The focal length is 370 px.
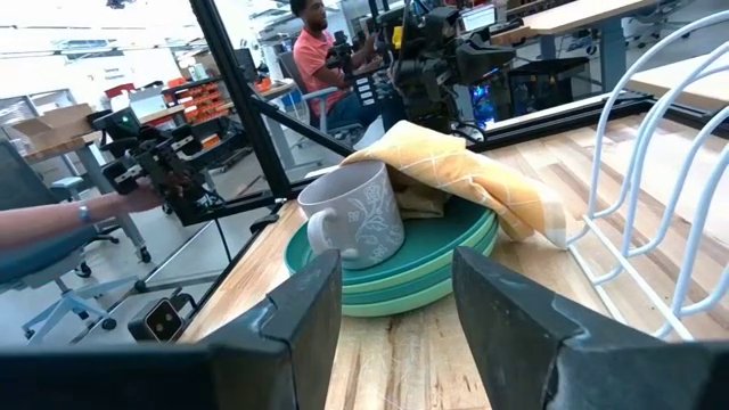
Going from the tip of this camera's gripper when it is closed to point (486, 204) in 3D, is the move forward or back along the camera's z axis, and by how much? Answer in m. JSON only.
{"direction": "forward", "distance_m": 0.245}

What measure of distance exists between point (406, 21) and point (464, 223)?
0.353 metres

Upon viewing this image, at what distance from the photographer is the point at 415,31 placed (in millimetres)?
585

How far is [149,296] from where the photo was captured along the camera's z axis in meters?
2.652

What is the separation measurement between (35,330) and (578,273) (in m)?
3.217

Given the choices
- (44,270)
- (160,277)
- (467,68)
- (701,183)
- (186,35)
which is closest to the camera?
(701,183)

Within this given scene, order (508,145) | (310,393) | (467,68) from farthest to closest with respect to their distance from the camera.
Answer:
1. (508,145)
2. (467,68)
3. (310,393)

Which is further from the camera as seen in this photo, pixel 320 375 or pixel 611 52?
pixel 611 52

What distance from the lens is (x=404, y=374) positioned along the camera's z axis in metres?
0.310

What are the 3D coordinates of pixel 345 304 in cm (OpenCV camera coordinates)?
(-1.7, 9.4, 34.8)

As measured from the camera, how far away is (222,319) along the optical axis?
0.478 m

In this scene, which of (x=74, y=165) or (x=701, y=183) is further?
(x=74, y=165)

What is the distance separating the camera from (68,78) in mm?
4292

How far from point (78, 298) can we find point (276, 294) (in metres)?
3.197

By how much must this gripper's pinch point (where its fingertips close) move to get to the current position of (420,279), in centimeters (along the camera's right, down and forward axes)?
(4.0, 4.9, 22.0)

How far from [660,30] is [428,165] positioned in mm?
4631

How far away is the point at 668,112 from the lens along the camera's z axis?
602 mm

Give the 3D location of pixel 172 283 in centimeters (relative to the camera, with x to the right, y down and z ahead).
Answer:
(-142.5, 59.0, 274.9)

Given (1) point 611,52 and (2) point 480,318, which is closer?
(2) point 480,318

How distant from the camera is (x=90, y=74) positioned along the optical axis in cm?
444.3

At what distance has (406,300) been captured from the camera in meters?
0.334

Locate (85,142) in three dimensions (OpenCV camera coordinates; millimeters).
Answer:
(-2083, -457, 2755)

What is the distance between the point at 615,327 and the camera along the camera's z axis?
61mm

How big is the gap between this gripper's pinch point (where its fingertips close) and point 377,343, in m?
0.269

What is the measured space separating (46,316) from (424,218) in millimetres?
3068

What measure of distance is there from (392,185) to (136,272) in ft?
11.400

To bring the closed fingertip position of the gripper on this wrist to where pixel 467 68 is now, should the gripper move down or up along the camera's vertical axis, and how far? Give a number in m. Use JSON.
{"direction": "up", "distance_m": 0.226}
